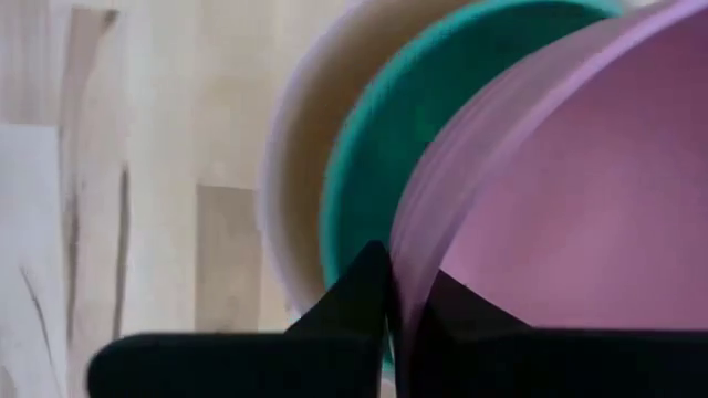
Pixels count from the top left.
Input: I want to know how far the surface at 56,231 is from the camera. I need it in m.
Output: 0.241
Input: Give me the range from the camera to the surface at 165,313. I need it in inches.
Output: 9.8
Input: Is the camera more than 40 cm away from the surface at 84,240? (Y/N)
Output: N.
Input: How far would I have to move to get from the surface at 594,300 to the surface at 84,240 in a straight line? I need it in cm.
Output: 29.3
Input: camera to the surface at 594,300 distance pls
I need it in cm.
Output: 13.2
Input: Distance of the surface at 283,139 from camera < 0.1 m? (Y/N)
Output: N.
